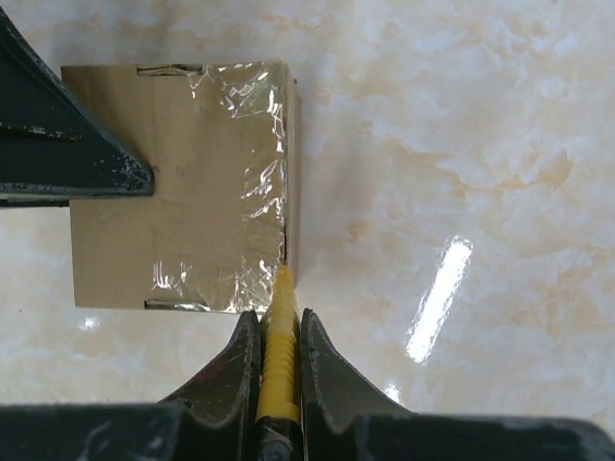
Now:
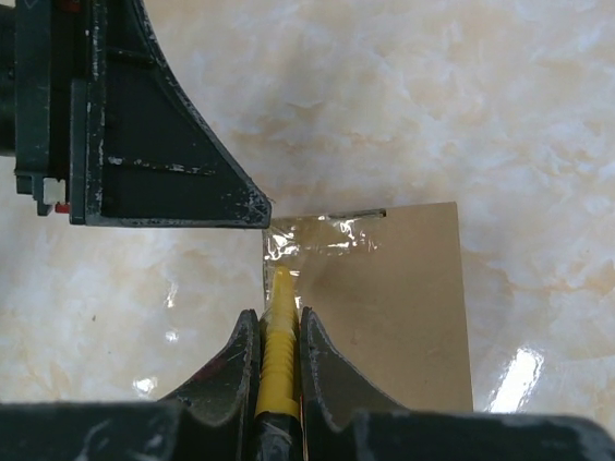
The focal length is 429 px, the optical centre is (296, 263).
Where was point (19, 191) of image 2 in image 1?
moved
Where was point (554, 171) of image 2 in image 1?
[507, 51]
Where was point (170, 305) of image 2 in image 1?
hidden
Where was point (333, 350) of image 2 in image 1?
on the gripper
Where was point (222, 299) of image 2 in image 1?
hidden
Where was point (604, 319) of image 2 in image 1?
[556, 214]
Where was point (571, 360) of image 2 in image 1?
[524, 259]
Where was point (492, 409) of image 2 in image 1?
[447, 317]
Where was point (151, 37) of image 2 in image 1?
moved
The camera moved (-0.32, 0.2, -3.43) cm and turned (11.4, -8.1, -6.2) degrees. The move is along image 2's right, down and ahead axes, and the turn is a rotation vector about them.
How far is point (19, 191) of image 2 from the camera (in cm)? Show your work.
Match in image 1: it moved, so can't triangulate
Depth by eye ≈ 14.7 cm
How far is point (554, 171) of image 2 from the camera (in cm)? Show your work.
Match in image 1: (507, 51)
Lens distortion: small
Corrected for the turn = (507, 51) rotated by (-11.4, 8.1, 6.2) degrees = (588, 163)
Parallax in x = 588 - 554 = 34 px
Pixels from centre = 588 - 296 = 292 px
Depth = (focal length × move right - pixels from centre × move ahead) / parallax = (429 × (-0.32) - 292 × (-3.43)) / 34 = (-137.28 - (-1001.56)) / 34 = 864.28 / 34 = 25.4 cm
